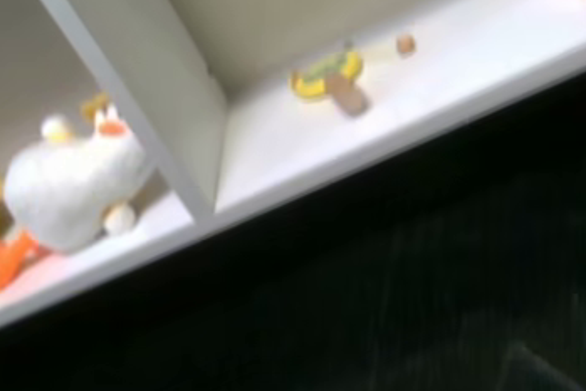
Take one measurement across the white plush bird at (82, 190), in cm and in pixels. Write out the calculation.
True size ≈ 8.9 cm
Edges: (43, 124), (109, 234)
Size in the image = √((109 - 43)² + (234 - 124)²) = 128 px
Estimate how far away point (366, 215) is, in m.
0.400
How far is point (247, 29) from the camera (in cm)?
47.1
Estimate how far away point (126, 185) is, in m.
0.353
